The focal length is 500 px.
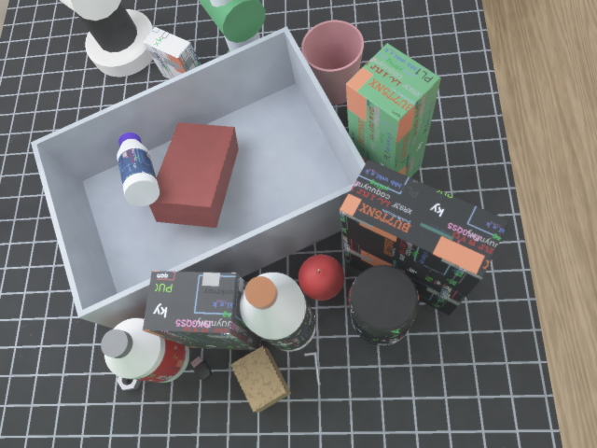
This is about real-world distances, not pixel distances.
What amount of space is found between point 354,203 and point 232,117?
1.186ft

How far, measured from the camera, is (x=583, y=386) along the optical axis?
3.871ft

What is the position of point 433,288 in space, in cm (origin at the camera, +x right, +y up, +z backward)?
(15.4, -7.4, -57.5)

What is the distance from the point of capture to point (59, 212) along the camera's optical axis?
25.42 inches

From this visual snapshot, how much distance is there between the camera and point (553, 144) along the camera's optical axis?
4.581ft

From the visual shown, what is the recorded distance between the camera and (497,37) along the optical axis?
1537mm

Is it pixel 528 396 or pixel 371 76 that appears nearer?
pixel 371 76

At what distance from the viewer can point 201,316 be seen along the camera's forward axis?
1.717 feet

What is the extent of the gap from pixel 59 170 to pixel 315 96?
1.231 feet

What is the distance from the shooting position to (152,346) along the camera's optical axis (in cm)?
56.9

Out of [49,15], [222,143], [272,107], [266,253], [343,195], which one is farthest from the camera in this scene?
[49,15]

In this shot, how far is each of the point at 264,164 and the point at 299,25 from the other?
26.1 cm

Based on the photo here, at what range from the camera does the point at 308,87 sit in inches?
27.59

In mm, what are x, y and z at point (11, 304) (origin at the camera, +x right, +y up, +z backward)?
(-416, -117, -730)

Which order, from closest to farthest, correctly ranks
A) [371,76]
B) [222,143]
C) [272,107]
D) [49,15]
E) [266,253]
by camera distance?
[371,76] < [266,253] < [222,143] < [272,107] < [49,15]

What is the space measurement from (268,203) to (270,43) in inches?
8.78

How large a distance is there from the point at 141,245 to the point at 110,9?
1.140 ft

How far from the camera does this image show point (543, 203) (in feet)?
4.403

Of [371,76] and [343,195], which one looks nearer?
[371,76]

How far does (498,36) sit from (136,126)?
1.249m

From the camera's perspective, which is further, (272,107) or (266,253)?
(272,107)

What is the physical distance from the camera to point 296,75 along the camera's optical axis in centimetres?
75.4

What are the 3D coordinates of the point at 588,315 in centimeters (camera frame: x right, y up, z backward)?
(71.0, -22.3, -123.3)
